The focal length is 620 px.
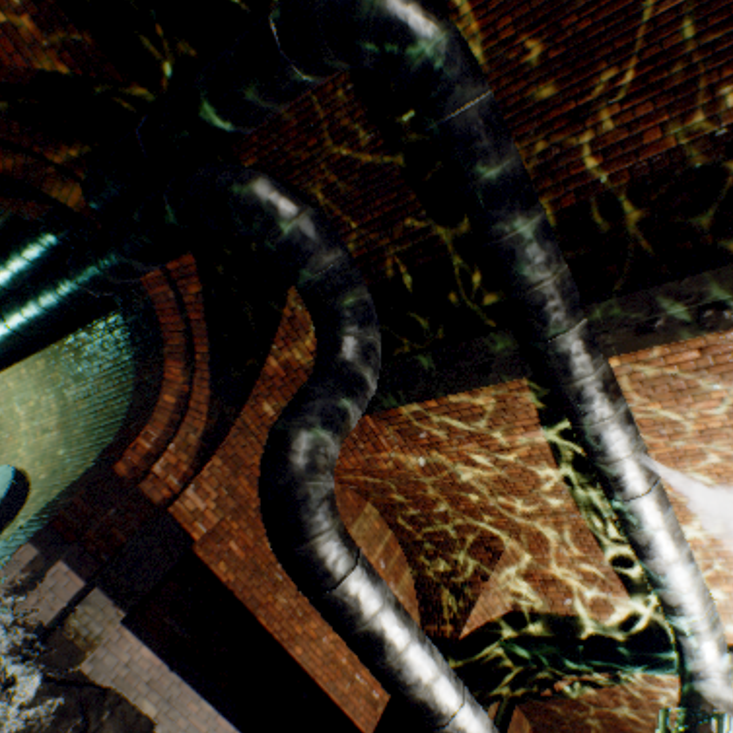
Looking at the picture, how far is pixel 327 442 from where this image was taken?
5.29 meters

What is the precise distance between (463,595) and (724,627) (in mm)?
3604

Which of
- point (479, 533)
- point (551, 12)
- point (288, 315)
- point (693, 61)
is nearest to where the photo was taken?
point (693, 61)

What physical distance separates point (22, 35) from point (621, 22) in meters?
5.29

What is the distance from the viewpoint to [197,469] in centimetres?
731

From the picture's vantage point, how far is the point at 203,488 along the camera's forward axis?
7.16m

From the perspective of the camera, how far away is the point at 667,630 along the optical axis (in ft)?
24.4

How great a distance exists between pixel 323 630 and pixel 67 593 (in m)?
3.36

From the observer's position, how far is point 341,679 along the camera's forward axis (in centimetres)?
817

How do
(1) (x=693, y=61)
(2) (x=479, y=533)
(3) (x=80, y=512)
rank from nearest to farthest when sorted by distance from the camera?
1. (1) (x=693, y=61)
2. (3) (x=80, y=512)
3. (2) (x=479, y=533)

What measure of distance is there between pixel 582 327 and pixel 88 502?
514 cm

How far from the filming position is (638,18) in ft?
14.8

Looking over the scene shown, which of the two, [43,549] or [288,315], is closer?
[43,549]

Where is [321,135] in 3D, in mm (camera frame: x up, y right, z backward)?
(2181, -382, -6335)

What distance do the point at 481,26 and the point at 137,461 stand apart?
535 cm

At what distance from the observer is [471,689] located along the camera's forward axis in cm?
916

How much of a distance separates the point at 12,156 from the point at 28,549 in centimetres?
386

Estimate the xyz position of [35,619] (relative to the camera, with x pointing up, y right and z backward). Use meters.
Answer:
(-2.31, -2.94, -5.83)

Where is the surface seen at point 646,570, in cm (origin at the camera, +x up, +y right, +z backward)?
(-232, 316, -649)

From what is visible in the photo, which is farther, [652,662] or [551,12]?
[652,662]

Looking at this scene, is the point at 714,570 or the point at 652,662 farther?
the point at 652,662

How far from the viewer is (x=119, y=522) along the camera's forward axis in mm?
6572

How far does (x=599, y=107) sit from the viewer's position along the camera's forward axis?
4.90 meters
